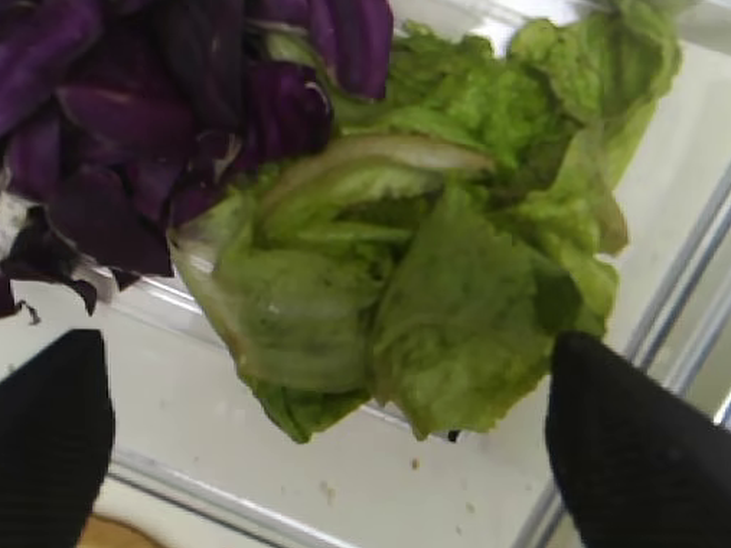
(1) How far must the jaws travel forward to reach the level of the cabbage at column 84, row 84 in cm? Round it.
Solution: The cabbage at column 84, row 84 lies ahead of the gripper tips, along the gripper axis, by 4 cm.
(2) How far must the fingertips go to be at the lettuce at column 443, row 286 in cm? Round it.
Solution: Distance from the claw tips to the lettuce at column 443, row 286 is estimated at 4 cm.
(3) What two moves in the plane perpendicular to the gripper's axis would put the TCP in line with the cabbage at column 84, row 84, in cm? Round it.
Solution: The sideways and vertical offset from the gripper's axis to the cabbage at column 84, row 84 is 5 cm to the left and 4 cm up.
